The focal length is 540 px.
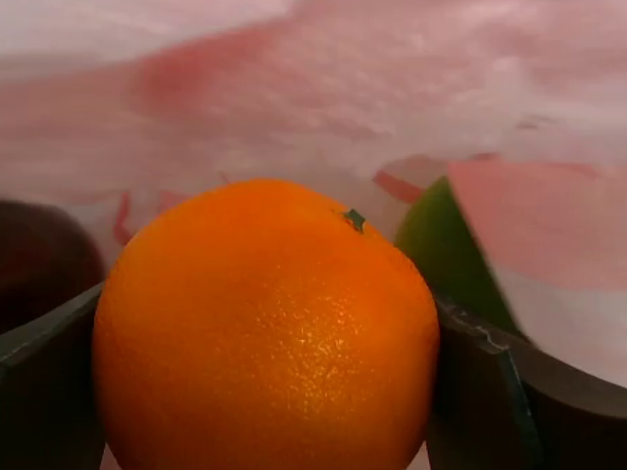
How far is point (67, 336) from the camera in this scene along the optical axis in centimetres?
9.7

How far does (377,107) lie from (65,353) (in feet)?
0.507

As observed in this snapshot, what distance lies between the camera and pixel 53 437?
0.303ft

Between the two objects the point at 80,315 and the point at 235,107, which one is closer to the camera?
the point at 80,315

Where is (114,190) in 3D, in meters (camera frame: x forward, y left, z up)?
(0.209, 0.078, 0.018)

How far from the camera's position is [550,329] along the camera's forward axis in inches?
8.05

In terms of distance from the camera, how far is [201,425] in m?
0.091

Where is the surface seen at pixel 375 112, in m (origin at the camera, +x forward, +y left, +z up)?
(0.214, -0.024, 0.048)

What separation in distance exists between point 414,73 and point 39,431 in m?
0.182

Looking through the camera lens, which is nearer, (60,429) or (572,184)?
(60,429)

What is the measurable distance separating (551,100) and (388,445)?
16.9cm

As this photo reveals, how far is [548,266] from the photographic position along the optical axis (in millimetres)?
207

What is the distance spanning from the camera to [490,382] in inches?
3.38

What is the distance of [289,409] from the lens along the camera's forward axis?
8.9 cm

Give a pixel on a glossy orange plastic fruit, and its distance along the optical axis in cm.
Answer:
[266, 336], 9.1 cm

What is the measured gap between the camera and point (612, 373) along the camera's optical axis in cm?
20.3

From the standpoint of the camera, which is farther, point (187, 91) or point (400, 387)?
point (187, 91)

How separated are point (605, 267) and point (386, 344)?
0.147 metres
